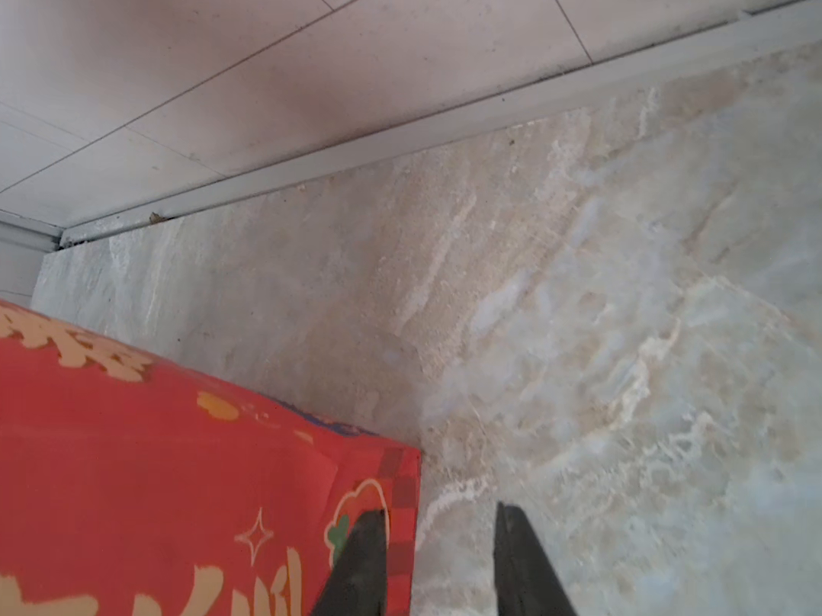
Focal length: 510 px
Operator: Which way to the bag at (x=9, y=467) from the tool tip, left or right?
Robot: left
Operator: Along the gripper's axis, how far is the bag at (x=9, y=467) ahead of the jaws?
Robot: approx. 2.9 cm
